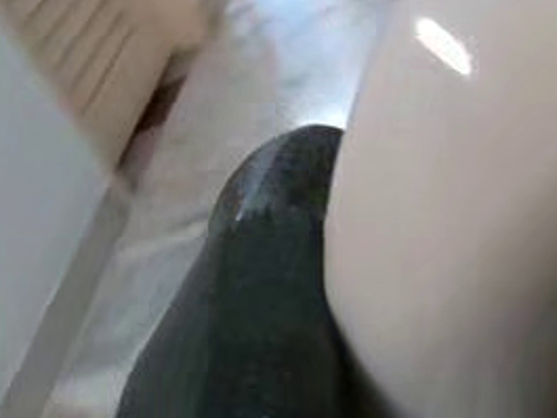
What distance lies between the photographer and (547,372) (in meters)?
0.061

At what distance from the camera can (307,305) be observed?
0.065m

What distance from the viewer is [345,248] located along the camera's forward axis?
0.062 metres

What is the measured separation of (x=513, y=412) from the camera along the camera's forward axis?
6.3 centimetres
